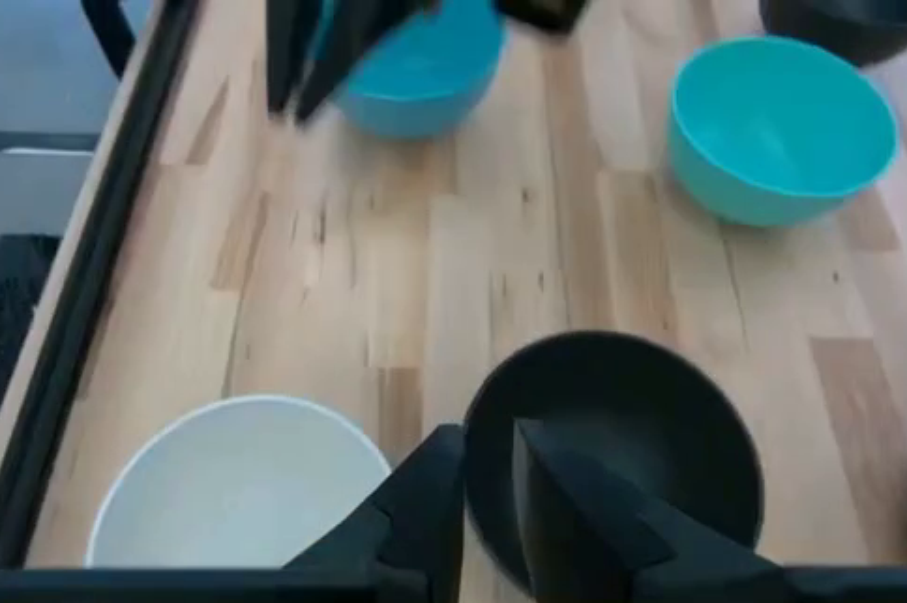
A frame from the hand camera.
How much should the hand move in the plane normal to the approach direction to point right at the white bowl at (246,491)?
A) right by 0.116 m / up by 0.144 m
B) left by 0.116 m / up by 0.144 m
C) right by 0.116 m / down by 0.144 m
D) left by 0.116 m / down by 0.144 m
D) left by 0.116 m / down by 0.144 m
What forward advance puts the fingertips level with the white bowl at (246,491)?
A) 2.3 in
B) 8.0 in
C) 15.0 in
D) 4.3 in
B) 8.0 in
